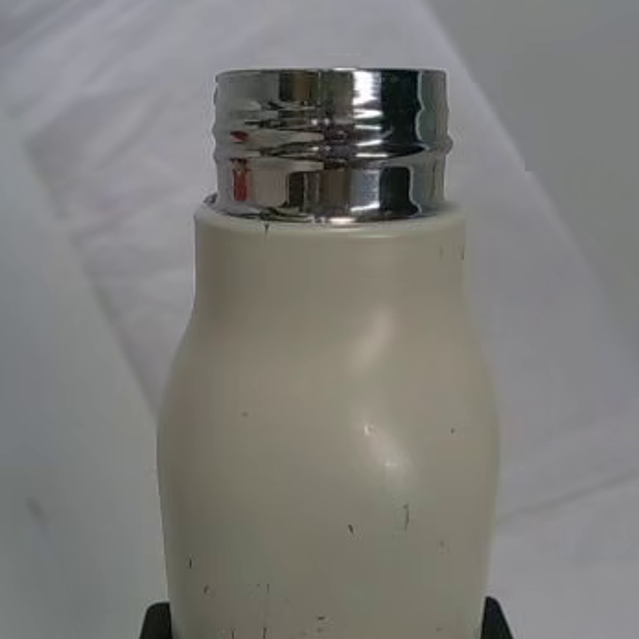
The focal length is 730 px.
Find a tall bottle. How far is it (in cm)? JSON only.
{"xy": [328, 424], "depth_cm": 11.5}
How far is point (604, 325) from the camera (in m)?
0.476
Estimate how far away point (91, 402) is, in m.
0.437
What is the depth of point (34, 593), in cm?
31.0
